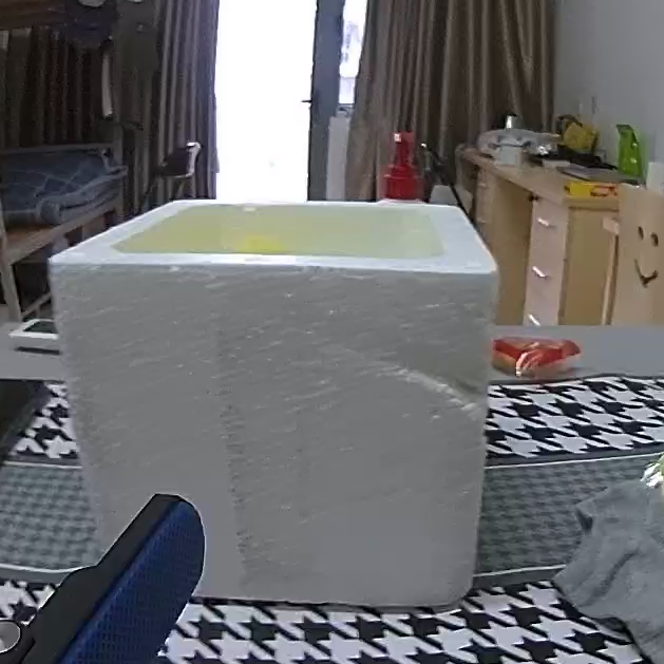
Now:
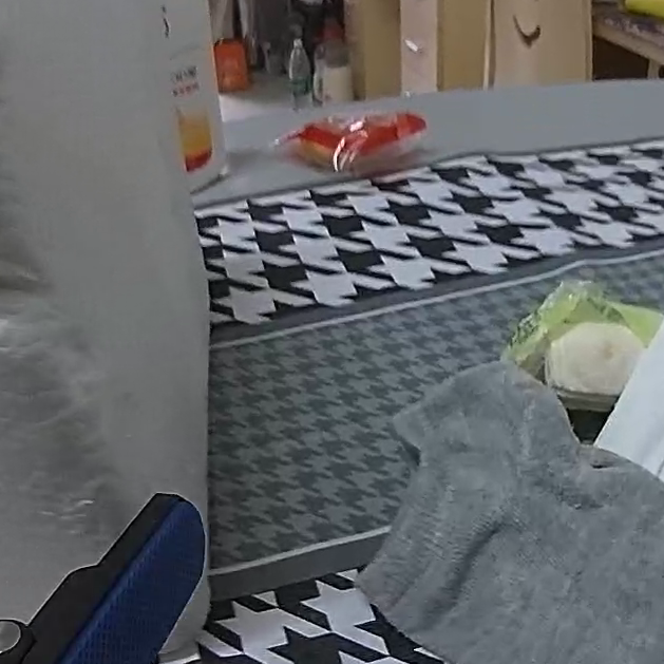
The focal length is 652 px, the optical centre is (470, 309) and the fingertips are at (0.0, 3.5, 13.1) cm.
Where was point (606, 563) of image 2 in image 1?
out of view
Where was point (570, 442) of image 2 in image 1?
out of view
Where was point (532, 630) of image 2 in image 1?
[647, 600]
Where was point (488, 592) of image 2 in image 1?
[625, 583]
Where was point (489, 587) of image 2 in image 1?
[626, 581]
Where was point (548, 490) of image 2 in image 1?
[658, 540]
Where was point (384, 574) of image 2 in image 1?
[571, 574]
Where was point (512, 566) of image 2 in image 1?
[638, 572]
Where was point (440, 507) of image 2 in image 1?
[603, 544]
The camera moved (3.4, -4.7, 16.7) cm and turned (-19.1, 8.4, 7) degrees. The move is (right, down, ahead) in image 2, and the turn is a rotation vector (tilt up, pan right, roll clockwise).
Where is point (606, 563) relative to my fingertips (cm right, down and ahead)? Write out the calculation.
Match in image 1: out of view, so can't triangulate
Estimated depth ≈ 15.2 cm
Right of the camera ≈ 3.4 cm
Down from the camera ≈ 6.4 cm
From the fingertips = (right, down, depth) - fingertips = (3.4, 6.4, 15.2) - (0.0, 3.5, 13.1) = (3.4, 2.9, 2.1) cm
Is that point where the fingertips would close? no
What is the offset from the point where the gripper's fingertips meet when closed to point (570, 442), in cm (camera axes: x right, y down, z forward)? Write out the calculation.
Match in image 1: out of view, so can't triangulate
Estimated depth ≈ 16.7 cm
Right of the camera = (x - centre x) × depth / focal length = (570 - 470) × 16.7 / 652 = 2.6 cm
Down from the camera = (y - centre y) × depth / focal length = (442 - 309) × 16.7 / 652 = 3.4 cm
From the fingertips = (right, down, depth) - fingertips = (2.6, 3.4, 16.7) - (0.0, 3.5, 13.1) = (2.6, -0.1, 3.6) cm
Is that point where the fingertips would close? no
